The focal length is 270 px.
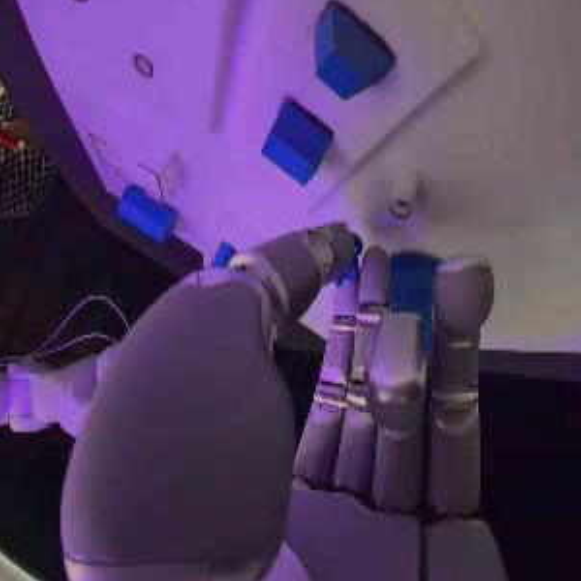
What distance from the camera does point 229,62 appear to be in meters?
0.094

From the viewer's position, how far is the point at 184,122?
13.0cm

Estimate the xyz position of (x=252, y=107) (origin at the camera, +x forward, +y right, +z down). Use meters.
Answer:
(0.110, -0.016, -0.067)

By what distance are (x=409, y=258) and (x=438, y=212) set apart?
0.034 meters

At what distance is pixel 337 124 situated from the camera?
0.095m

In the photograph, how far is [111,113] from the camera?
143 mm

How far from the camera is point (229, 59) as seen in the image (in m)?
0.092

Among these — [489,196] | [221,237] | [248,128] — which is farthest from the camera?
[221,237]

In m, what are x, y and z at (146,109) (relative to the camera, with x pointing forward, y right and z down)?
(0.129, -0.083, -0.088)

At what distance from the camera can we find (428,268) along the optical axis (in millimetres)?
130

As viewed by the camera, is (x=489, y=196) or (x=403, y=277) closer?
(x=489, y=196)

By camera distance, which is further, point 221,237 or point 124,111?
point 221,237

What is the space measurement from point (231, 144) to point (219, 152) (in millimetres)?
14

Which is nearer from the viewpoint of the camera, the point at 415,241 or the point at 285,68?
the point at 285,68

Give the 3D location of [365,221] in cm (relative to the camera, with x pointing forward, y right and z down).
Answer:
(14.2, 4.1, -3.1)

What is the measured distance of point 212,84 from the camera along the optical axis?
3.97 inches

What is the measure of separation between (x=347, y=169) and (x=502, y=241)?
0.076 m

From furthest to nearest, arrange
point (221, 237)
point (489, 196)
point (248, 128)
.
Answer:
point (221, 237), point (248, 128), point (489, 196)

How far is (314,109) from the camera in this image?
0.095 metres

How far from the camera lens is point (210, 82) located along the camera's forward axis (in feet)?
0.329

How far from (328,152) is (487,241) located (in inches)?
3.17

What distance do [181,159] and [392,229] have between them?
0.145 metres
